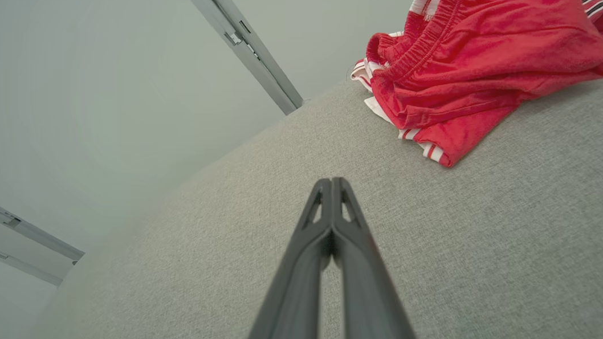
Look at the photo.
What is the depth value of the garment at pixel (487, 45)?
0.198 m
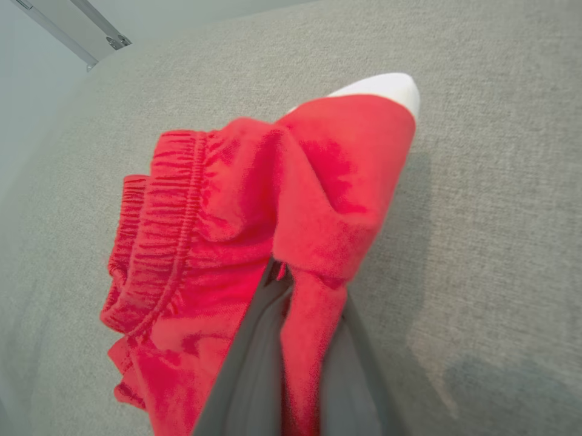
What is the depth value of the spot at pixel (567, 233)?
0.111 m
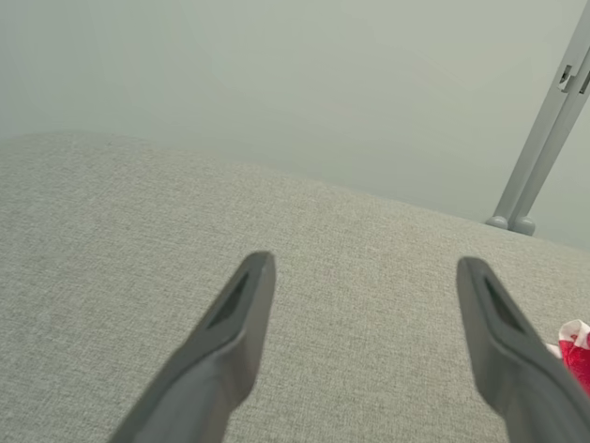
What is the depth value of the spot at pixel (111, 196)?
0.366 m
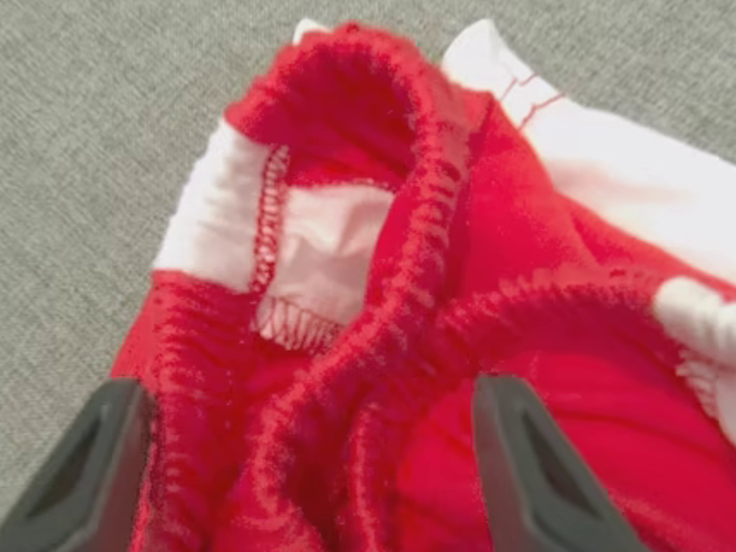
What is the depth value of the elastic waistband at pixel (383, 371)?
0.110 m
